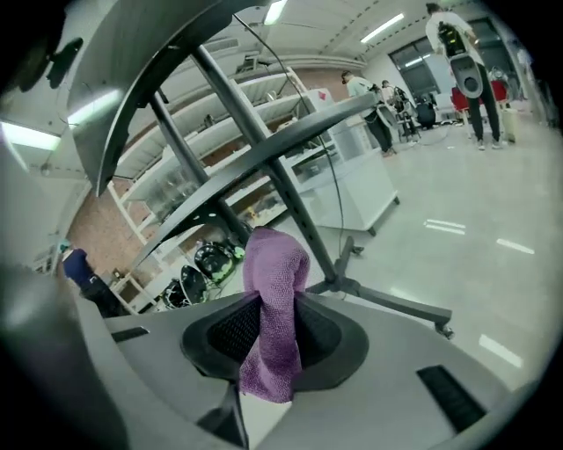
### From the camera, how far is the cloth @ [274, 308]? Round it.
9 cm

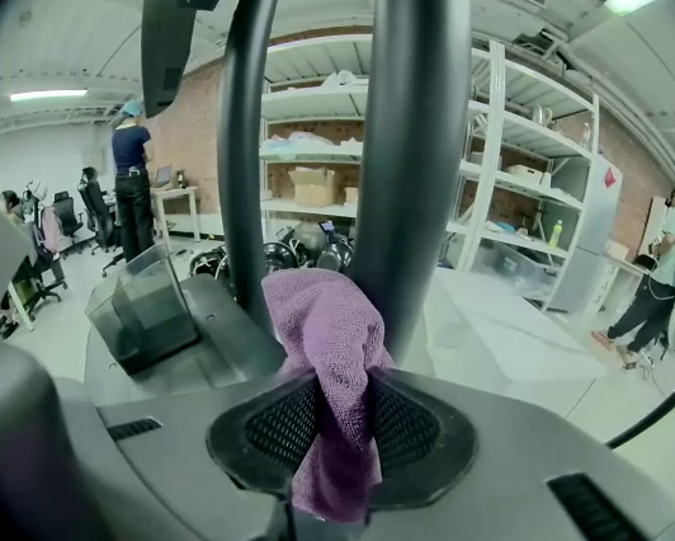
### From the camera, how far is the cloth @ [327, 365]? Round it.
9 cm

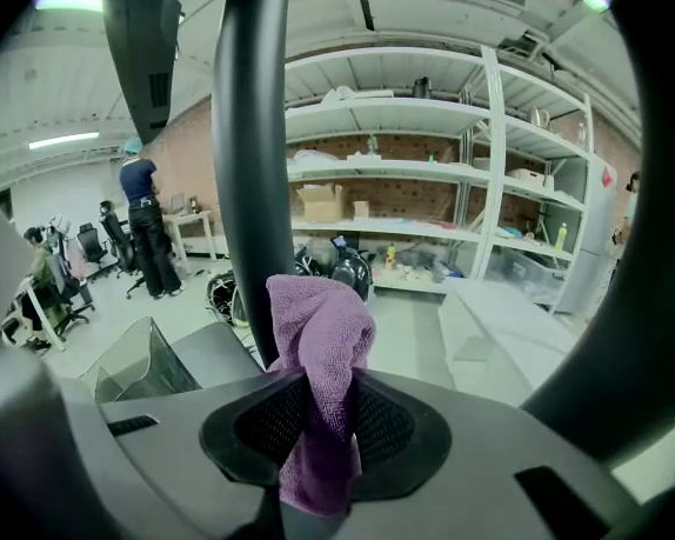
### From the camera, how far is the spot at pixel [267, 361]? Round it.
16 cm

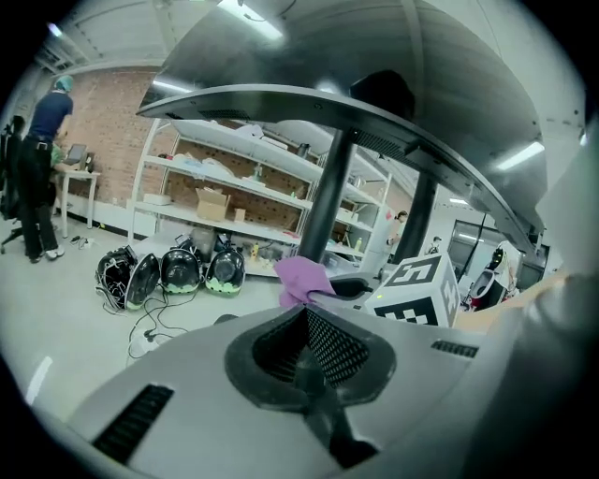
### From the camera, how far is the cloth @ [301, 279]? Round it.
22 cm

